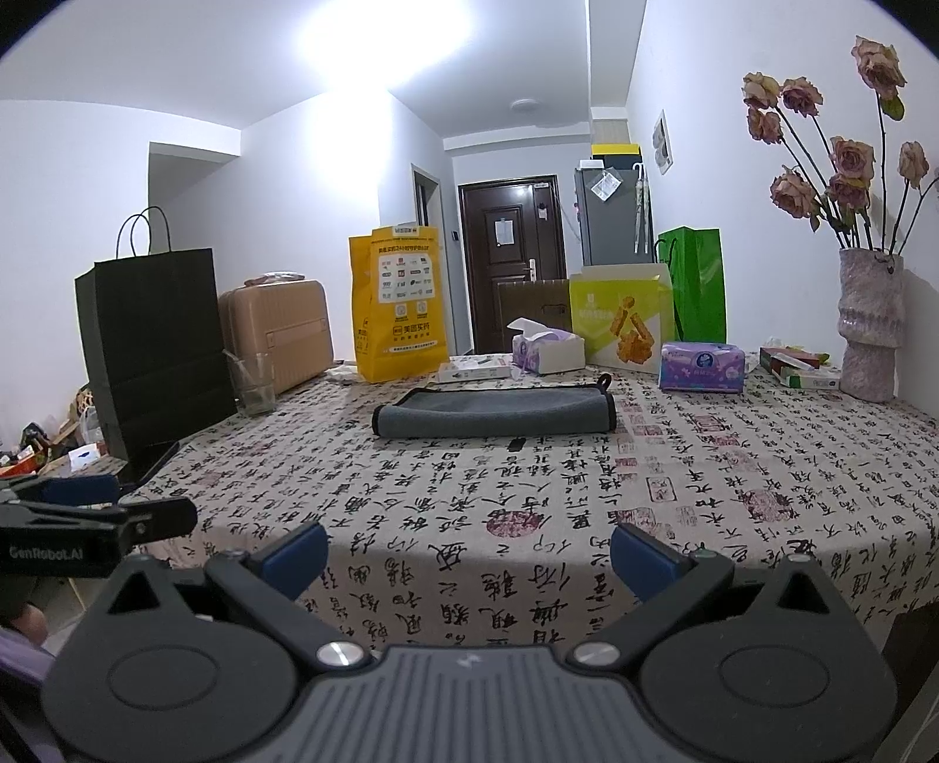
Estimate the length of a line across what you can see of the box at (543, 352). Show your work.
Physical span ≈ 9.0 cm
Edges: (537, 373), (552, 328)
Apparent span = √((552 - 537)² + (373 - 328)²) = 47 px
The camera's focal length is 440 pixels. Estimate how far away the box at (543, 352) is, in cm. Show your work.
Depth = focal length × physical span / apparent span = 440 × 9.0 / 47 = 84.3 cm
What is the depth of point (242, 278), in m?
3.288
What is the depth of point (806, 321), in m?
0.857
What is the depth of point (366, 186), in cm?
287.8
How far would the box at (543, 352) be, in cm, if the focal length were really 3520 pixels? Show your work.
Depth = focal length × physical span / apparent span = 3520 × 9.0 / 47 = 674.0 cm
